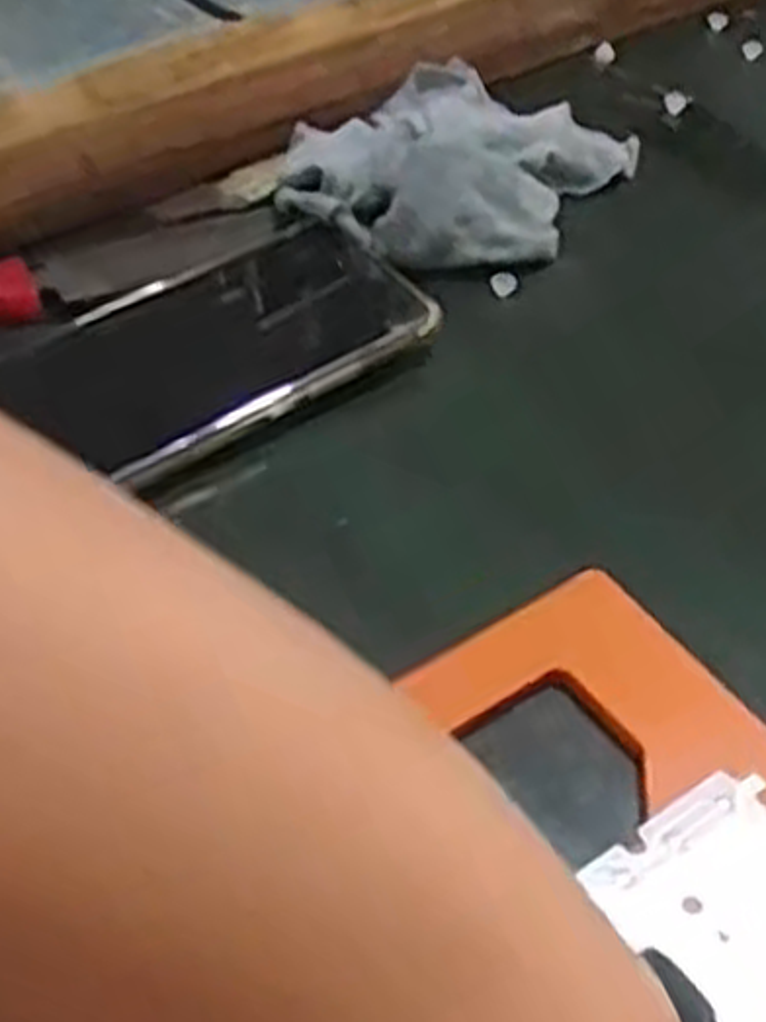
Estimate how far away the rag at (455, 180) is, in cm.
59.5
